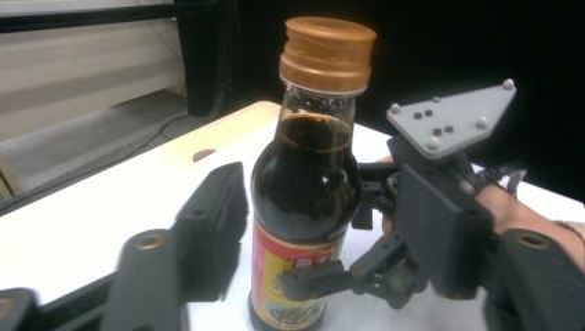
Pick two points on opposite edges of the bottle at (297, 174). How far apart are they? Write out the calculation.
Real span ≈ 6.0 cm
Edges: (252, 170), (359, 180)
Span in pixels = √((359 - 252)² + (180 - 170)²) = 107 px
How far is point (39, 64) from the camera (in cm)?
115.3
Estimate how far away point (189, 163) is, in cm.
47.2
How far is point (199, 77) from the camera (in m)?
1.520
